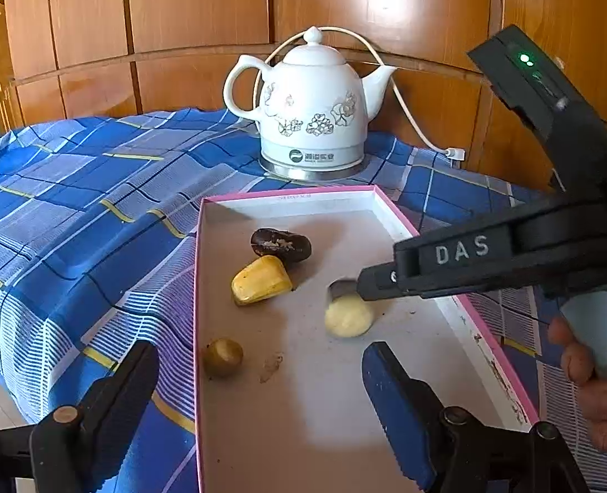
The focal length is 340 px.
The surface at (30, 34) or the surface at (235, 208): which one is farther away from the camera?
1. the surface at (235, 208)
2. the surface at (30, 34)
2
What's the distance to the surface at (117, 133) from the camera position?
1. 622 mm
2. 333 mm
1
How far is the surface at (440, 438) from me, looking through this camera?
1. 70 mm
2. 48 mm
1
